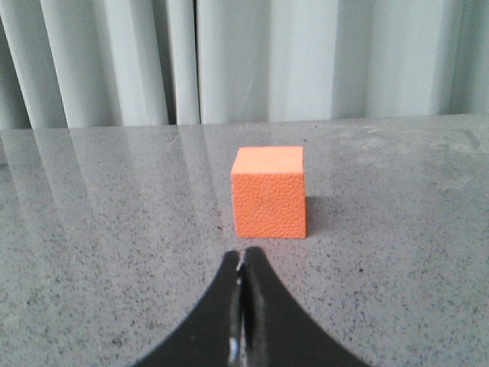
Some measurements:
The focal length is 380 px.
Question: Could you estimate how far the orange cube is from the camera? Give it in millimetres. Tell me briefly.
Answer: Estimated at 294 mm.

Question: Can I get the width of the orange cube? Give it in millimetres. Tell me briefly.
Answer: Around 57 mm, I'd say.

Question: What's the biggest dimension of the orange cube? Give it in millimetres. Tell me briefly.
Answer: 81 mm or so.

